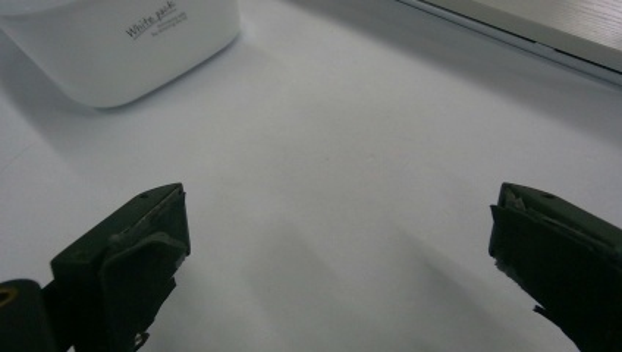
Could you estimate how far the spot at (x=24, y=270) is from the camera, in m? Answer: 0.124m
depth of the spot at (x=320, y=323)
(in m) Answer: 0.110m
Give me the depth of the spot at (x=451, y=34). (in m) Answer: 0.190m
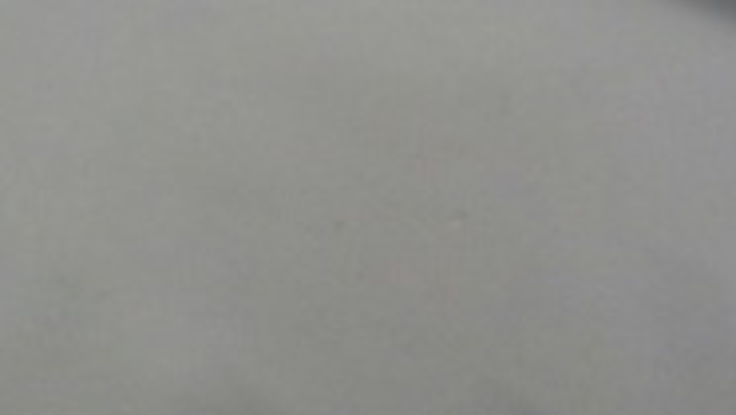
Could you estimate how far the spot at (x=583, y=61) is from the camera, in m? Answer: 0.172m
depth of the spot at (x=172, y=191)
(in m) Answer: 0.152m
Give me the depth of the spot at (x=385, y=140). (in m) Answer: 0.160m
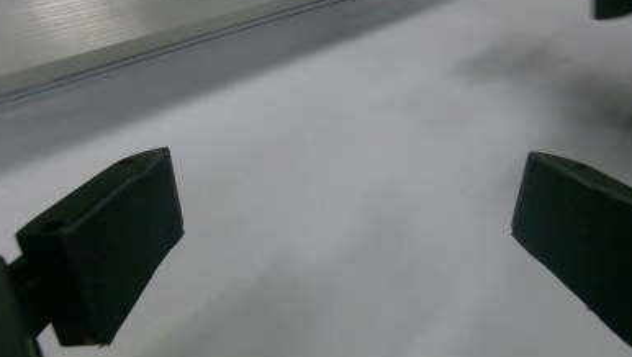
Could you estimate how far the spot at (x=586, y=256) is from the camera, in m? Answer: 0.074m
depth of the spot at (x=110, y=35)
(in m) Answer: 0.189m
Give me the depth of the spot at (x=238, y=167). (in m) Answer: 0.167m
